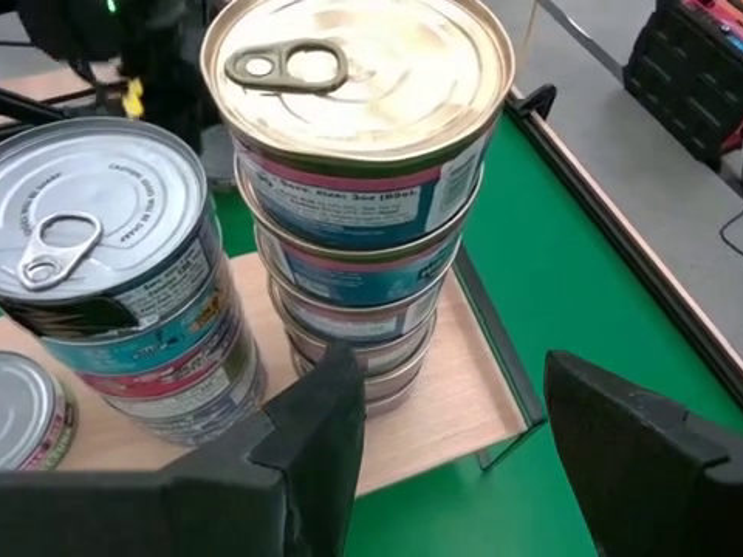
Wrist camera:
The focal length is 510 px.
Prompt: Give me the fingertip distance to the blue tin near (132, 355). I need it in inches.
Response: Something like 5.9 inches.

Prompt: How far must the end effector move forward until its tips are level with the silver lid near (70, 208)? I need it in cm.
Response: Estimated 8.0 centimetres.

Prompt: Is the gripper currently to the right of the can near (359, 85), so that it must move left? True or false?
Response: True.

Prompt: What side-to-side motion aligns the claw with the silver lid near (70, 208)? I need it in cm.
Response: 13.3 centimetres left, more or less.

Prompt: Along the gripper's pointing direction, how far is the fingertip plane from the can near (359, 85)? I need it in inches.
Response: 2.1 inches more.

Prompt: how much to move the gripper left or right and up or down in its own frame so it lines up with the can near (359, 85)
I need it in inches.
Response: In the gripper's own frame, pointing the fingers straight at the can near (359, 85) calls for a shift of 1.0 inches left and 2.3 inches up.

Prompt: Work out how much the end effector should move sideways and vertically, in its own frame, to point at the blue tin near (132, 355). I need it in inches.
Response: Move the gripper 4.8 inches left and 1.6 inches down.

